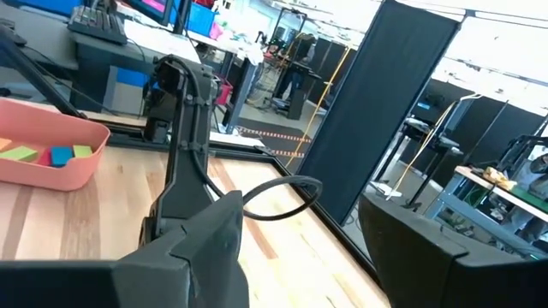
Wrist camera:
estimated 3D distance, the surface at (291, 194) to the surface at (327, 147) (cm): 151.7
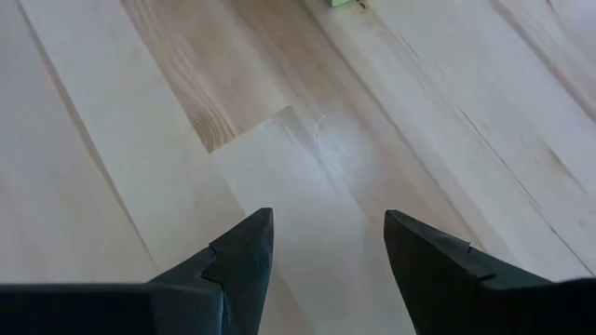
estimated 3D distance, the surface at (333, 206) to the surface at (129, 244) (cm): 9.4
